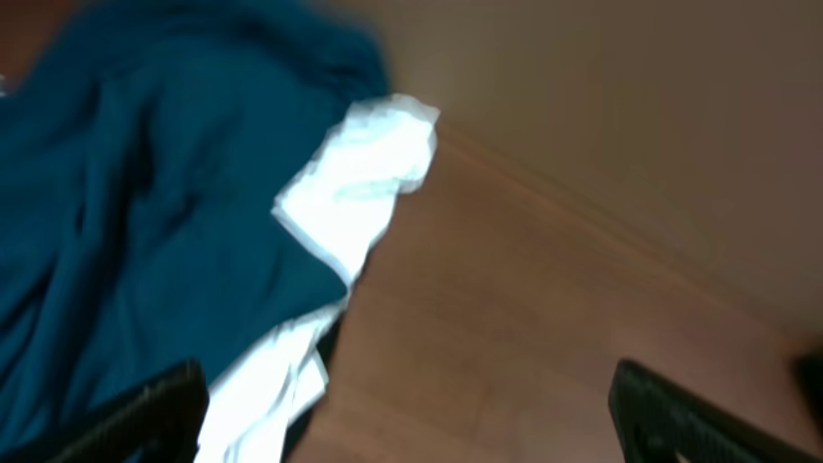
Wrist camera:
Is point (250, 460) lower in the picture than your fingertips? Yes.
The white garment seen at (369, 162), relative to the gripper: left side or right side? Going by the photo, left.
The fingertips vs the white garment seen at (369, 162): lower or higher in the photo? In the photo, the fingertips appear lower than the white garment seen at (369, 162).
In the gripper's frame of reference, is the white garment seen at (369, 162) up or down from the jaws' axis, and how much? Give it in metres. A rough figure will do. It's 0.05 m down in the gripper's frame.
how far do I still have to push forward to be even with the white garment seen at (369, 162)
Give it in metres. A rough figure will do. 0.36 m or so.
